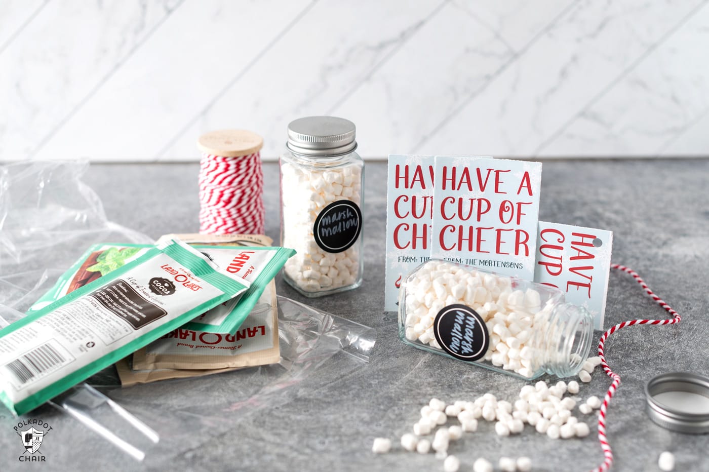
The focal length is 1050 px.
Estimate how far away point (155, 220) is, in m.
0.731
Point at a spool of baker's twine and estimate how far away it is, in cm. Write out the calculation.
Pixel: (231, 183)
Edge pixels: (230, 129), (232, 233)
Size in pixels = √((232 - 230)² + (233 - 129)²) = 104 px
Actual size ≈ 6.5 cm
Depth = focal length × actual size / size in pixels = 1050 × 6.5 / 104 = 65.6 cm
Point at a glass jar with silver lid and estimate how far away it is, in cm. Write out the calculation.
Pixel: (322, 205)
Edge pixels: (320, 116), (324, 293)
Size in pixels = √((324 - 320)² + (293 - 116)²) = 177 px
Actual size ≈ 10.2 cm
Depth = focal length × actual size / size in pixels = 1050 × 10.2 / 177 = 60.5 cm
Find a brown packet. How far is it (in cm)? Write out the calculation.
Pixel: (216, 344)
Edge pixels: (151, 377), (274, 282)
Size in pixels = √((274 - 151)² + (377 - 282)²) = 155 px
Actual size ≈ 8.2 cm
Depth = focal length × actual size / size in pixels = 1050 × 8.2 / 155 = 55.5 cm
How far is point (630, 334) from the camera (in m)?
0.585
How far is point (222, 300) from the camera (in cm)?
54.8
